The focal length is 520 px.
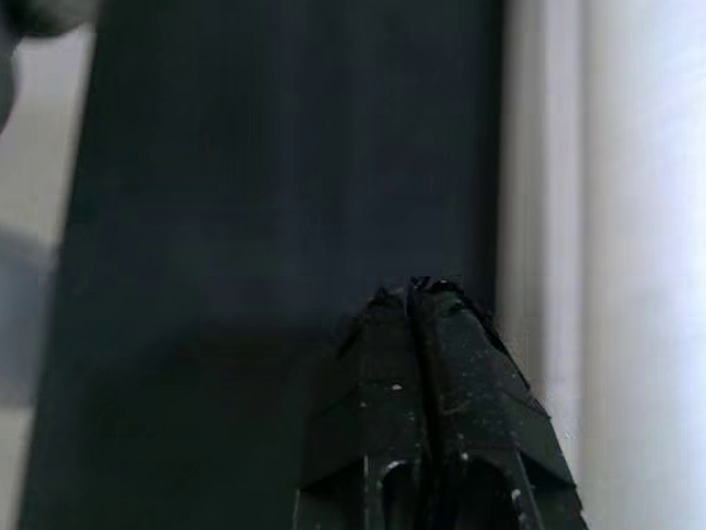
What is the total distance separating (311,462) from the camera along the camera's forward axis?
0.07 m

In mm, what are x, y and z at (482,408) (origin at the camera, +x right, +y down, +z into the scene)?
(15, 17, 61)

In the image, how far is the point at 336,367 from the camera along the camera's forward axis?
8.3cm

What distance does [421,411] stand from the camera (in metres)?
0.06

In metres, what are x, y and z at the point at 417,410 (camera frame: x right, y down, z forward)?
(0.008, 0.018, 0.064)

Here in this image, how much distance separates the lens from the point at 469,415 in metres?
0.06

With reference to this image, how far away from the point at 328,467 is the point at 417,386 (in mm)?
15

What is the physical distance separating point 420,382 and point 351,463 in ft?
0.04

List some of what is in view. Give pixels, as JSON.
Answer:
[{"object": "white rail", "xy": [640, 256]}]

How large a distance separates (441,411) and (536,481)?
0.01m

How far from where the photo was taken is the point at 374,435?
0.06 m

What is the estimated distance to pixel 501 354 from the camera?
0.236 feet

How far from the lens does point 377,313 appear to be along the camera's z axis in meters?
0.08

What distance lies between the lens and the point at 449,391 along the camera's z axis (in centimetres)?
6.4

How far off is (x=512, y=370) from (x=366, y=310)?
0.02 meters
